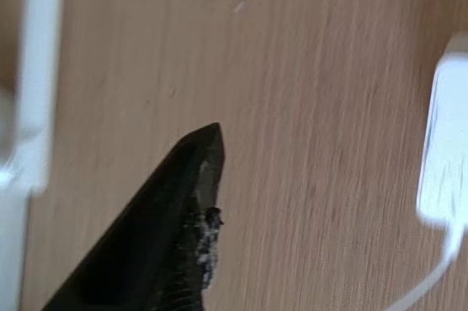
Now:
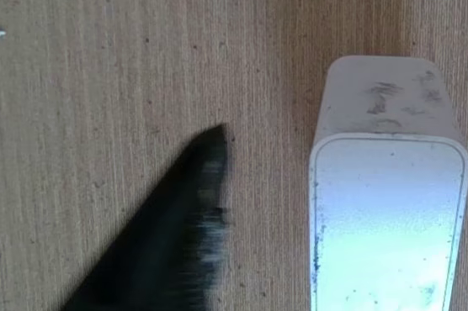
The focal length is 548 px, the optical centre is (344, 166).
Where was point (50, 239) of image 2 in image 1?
[242, 143]
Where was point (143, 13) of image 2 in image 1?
[330, 2]
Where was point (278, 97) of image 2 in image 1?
[409, 64]
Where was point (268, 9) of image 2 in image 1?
[411, 6]
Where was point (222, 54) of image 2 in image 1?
[377, 32]
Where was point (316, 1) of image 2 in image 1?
[445, 3]
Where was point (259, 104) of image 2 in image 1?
[396, 68]
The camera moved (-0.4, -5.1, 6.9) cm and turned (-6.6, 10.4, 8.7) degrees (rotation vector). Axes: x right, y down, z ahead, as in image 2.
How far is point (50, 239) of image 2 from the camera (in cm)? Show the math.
Same point in image 1: (242, 143)
Lens distortion: small
Corrected for the turn = (242, 143) rotated by (6.6, -10.4, -8.7) degrees = (125, 101)
Parallax in y = 101 − 239 = -138 px
Pixels from centre = 101 − 166 = -65 px
Depth = (focal length × move down − pixels from centre × move ahead) ÷ parallax = (548 × (-5.1) − (-65) × 6.9) ÷ (-138) = (-2794.8 − (-448.5)) ÷ (-138) = -2346.3 ÷ (-138) = 17.0 cm
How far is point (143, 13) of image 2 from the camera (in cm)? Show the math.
Same point in image 1: (330, 2)
Lens distortion: small
Corrected for the turn = (330, 2) rotated by (6.6, -10.4, -8.7) degrees = (195, -63)
Parallax in y = -63 − 13 = -76 px
Pixels from centre = -63 − 166 = -229 px
Depth = (focal length × move down − pixels from centre × move ahead) ÷ parallax = (548 × (-5.1) − (-229) × 6.9) ÷ (-76) = (-2794.8 − (-1580.1)) ÷ (-76) = -1214.7 ÷ (-76) = 16.0 cm
